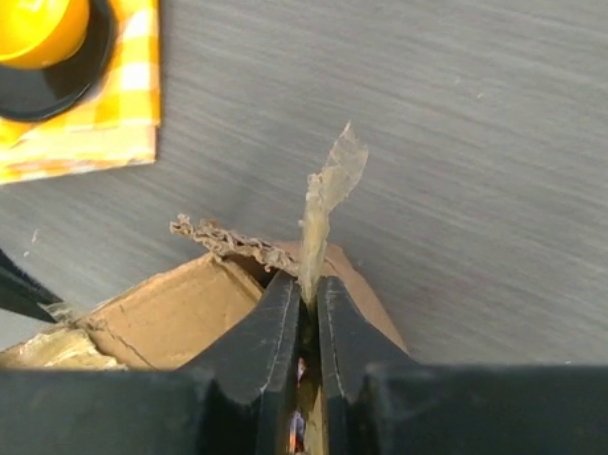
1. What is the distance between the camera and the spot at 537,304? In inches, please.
about 13.7 in
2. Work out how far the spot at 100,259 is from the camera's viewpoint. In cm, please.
about 44.4 cm
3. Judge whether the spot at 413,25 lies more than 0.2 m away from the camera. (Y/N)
Y
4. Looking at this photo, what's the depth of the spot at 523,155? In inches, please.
about 14.5 in
